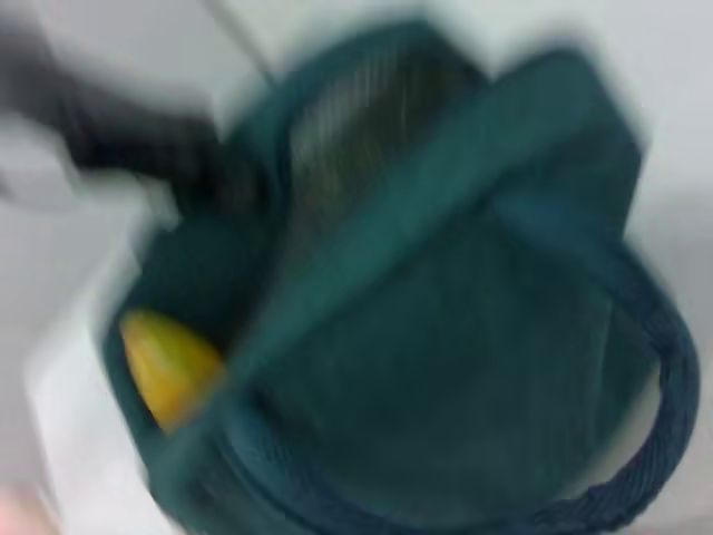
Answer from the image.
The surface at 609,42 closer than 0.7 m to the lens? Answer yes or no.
Yes.
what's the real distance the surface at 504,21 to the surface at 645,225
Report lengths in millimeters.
271 mm.
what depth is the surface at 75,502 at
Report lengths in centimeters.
60.6 cm.
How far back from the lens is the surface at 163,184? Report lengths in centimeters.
38.5 cm.
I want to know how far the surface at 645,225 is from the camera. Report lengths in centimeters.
42.5 cm.
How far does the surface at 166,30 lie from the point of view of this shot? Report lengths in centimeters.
128.7 cm.
